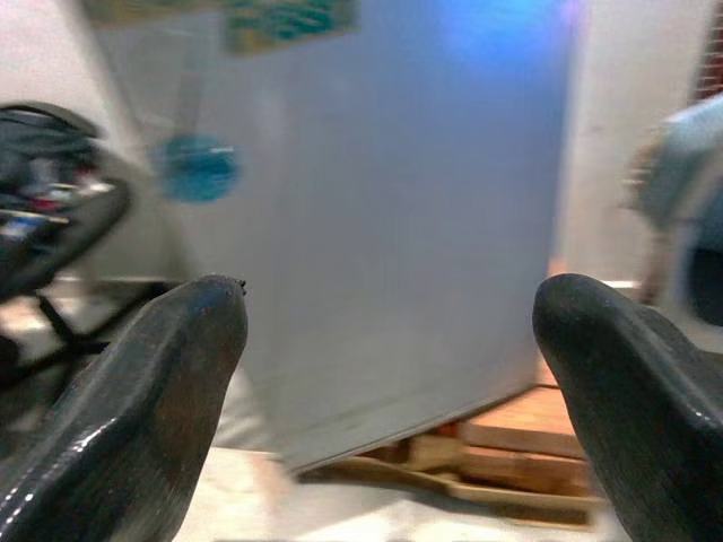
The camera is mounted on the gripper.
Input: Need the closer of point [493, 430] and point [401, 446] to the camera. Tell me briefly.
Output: It looks like point [493, 430] is nearer.
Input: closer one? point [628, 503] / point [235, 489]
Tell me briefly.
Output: The closer one is point [628, 503].
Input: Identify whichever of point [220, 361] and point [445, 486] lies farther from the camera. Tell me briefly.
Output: Farther: point [445, 486]
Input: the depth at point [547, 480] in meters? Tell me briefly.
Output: Point [547, 480] sits about 0.814 m away.
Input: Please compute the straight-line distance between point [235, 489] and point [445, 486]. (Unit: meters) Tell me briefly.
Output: I'd say 0.426 m.
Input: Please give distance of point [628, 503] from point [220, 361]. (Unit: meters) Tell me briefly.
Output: Best guess: 0.072 m.
